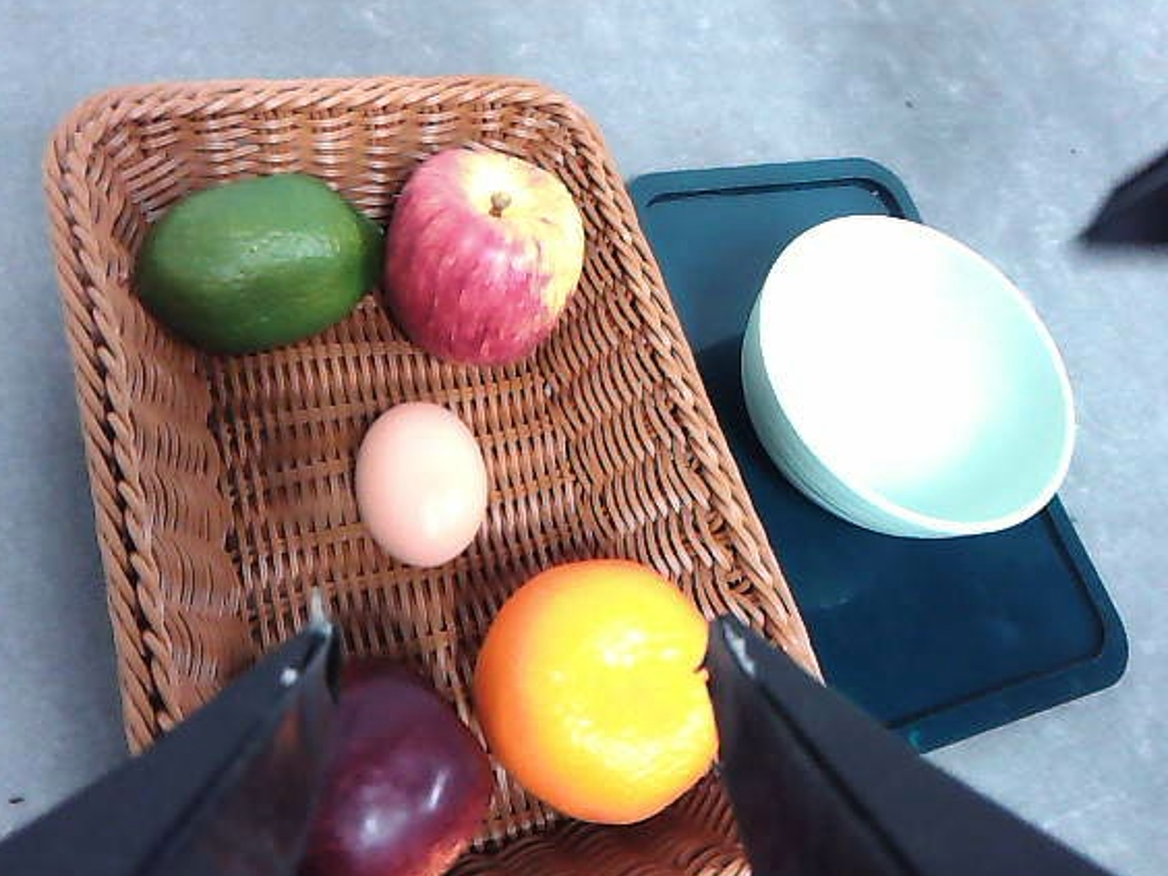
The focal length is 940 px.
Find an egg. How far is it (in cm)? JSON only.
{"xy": [419, 481], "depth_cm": 30.6}
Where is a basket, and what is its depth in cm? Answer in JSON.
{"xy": [114, 446], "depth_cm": 26.9}
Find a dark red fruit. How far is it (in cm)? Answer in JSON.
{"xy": [386, 792], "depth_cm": 24.5}
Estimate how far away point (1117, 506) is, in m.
0.452
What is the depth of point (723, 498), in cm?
31.9
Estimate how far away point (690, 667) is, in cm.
28.1
